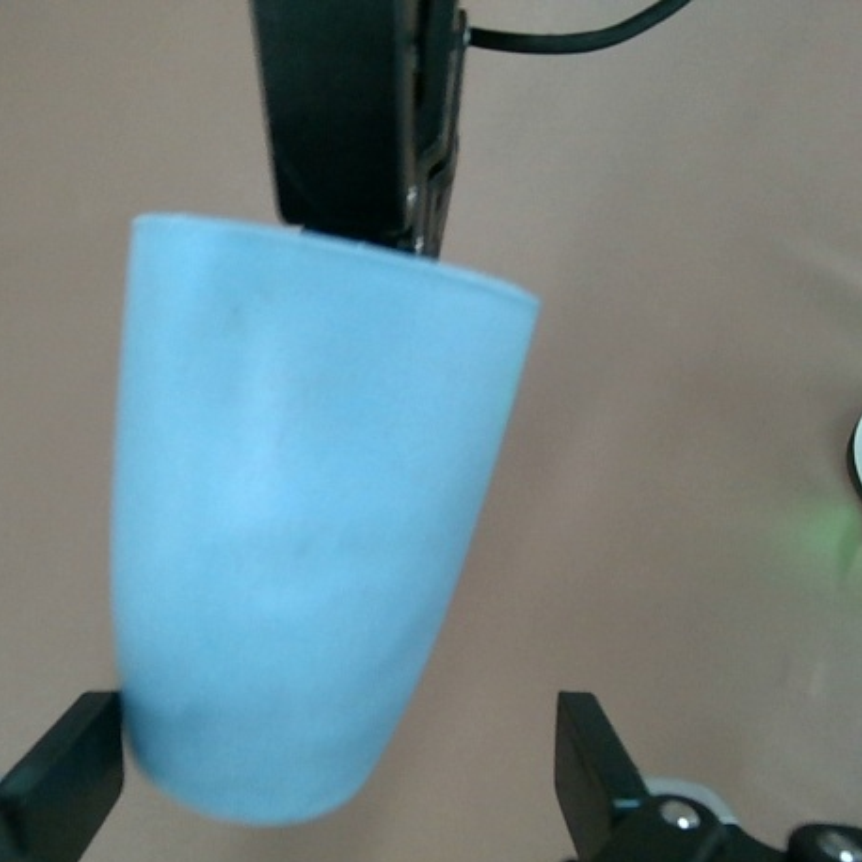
how wide would u say the light-blue cup at pixel 319,384 is
Roughly is fine. I'd put it at 7 centimeters.
